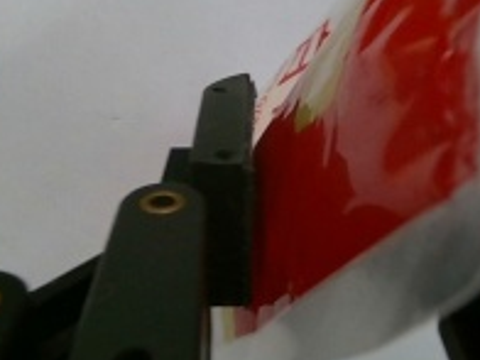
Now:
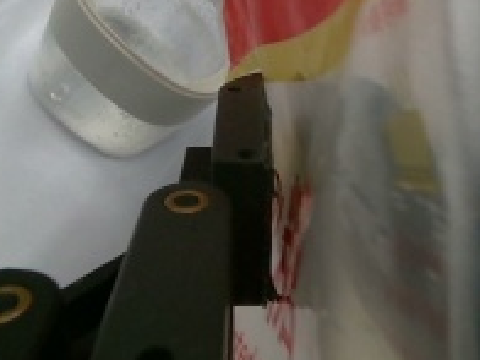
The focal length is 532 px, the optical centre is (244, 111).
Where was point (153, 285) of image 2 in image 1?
on the gripper
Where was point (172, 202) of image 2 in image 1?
on the gripper
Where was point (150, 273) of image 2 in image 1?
on the gripper
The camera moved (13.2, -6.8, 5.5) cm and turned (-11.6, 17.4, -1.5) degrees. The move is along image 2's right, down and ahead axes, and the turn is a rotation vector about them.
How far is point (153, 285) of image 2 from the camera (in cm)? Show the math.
Same point in image 1: it moves with the camera, so can't triangulate
Depth by eye ≈ 5.9 cm
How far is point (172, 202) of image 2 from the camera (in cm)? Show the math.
Same point in image 1: it moves with the camera, so can't triangulate
Depth by eye ≈ 7.6 cm
